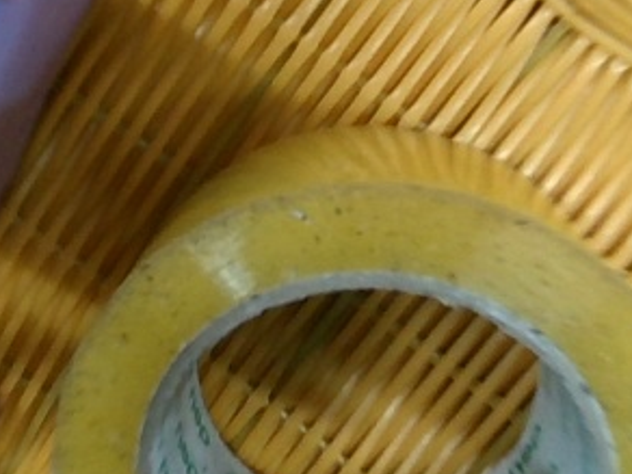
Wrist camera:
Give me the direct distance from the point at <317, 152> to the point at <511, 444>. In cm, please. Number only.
8.9
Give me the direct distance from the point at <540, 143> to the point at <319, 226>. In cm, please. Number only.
7.0
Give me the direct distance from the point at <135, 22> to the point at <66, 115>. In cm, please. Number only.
2.5
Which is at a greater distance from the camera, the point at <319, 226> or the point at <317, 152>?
point at <317, 152>
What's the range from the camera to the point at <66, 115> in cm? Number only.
17.4
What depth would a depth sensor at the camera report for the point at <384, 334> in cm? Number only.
18.9
